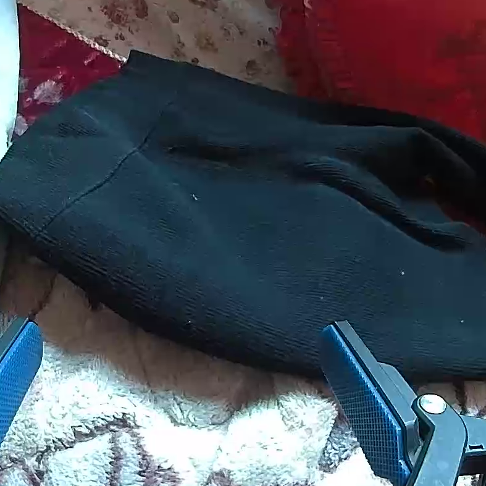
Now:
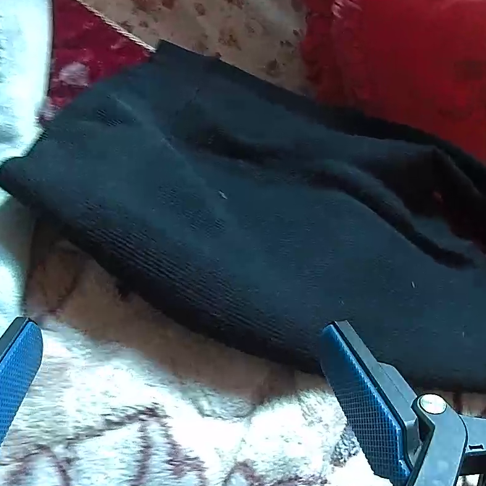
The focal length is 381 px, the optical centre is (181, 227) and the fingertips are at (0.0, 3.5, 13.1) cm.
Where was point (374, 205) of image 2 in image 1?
[358, 195]
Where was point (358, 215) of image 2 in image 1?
[341, 206]
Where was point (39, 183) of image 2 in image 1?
[7, 201]
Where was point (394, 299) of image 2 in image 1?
[385, 290]
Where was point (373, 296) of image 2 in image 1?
[362, 290]
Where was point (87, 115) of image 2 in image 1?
[54, 130]
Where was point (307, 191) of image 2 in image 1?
[286, 187]
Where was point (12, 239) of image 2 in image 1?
out of view
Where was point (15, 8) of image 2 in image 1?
out of view
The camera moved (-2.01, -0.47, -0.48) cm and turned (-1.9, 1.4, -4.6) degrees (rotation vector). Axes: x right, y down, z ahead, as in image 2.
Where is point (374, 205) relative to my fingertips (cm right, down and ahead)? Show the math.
Same point in image 1: (358, 195)
Lens distortion: too large to triangulate
Estimated depth ≈ 21.5 cm
Right of the camera ≈ 12.0 cm
Down from the camera ≈ -1.4 cm
From the fingertips = (right, down, depth) - fingertips = (12.0, -1.4, 21.5) - (0.0, 3.5, 13.1) = (12.0, -4.9, 8.4) cm
Would closing now pinch that exact spot? no
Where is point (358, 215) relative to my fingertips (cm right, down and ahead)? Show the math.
Same point in image 1: (341, 206)
Lens distortion: too large to triangulate
Estimated depth ≈ 20.4 cm
Right of the camera ≈ 10.3 cm
Down from the camera ≈ -0.7 cm
From the fingertips = (right, down, depth) - fingertips = (10.3, -0.7, 20.4) - (0.0, 3.5, 13.1) = (10.3, -4.2, 7.3) cm
Would closing now pinch that exact spot? no
